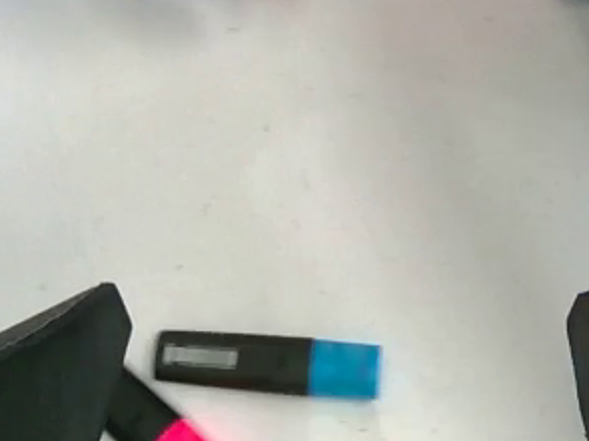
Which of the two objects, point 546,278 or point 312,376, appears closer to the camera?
point 312,376

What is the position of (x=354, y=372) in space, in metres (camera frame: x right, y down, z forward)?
(0.028, 0.071, 0.363)

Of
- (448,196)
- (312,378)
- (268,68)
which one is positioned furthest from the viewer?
(268,68)

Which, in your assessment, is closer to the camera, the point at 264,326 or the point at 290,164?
the point at 264,326

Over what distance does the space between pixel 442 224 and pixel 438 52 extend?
0.352ft

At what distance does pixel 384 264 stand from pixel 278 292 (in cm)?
5.6

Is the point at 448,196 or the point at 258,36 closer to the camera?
the point at 448,196

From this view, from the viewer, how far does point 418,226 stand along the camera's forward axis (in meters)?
0.407

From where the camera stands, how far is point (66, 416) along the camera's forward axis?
12.8 centimetres

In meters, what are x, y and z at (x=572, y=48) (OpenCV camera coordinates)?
(0.165, -0.102, 0.450)

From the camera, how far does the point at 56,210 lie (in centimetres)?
41.0

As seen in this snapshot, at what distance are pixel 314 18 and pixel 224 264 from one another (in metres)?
0.157

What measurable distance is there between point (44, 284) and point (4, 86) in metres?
0.116

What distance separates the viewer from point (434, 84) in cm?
44.0

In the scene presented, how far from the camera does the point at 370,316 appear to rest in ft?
1.275

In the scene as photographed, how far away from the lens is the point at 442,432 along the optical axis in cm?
36.7

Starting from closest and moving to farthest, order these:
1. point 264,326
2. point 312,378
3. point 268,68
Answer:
point 312,378, point 264,326, point 268,68

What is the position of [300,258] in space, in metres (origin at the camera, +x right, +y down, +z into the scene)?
(0.004, 0.019, 0.400)

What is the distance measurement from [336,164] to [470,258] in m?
0.087

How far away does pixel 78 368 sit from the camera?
133 mm

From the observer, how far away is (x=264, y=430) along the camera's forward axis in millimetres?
368

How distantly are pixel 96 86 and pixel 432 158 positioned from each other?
18.6 cm

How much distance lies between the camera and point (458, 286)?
395 mm
